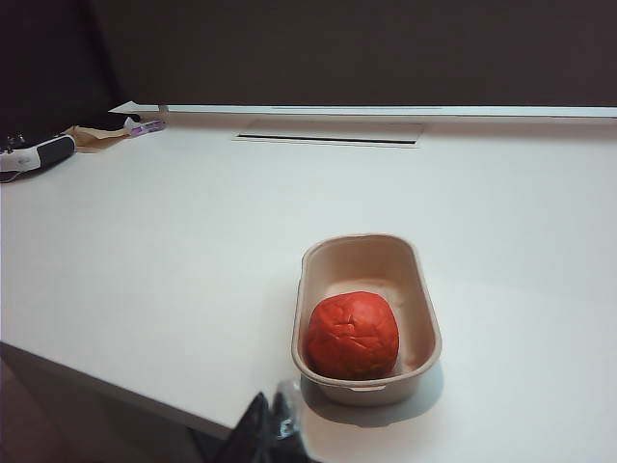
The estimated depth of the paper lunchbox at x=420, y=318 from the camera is 0.375 metres.
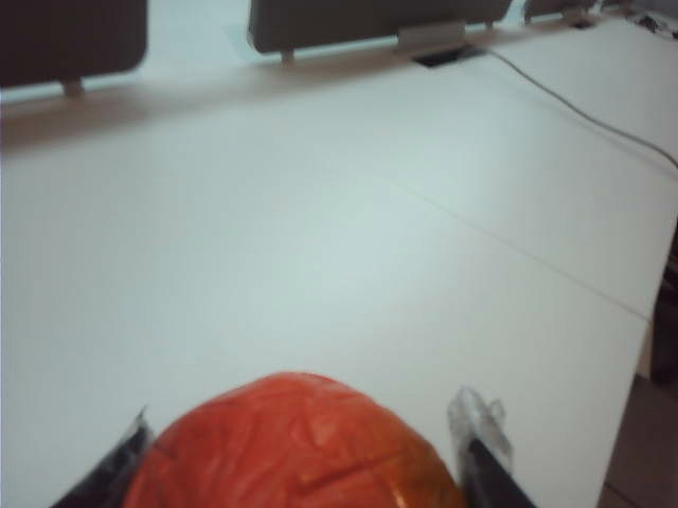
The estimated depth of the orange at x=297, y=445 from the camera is 0.077 metres.
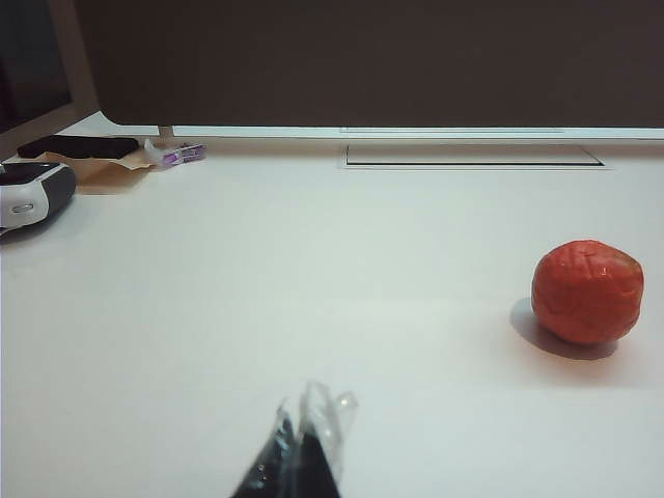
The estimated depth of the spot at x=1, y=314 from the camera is 0.383 metres.
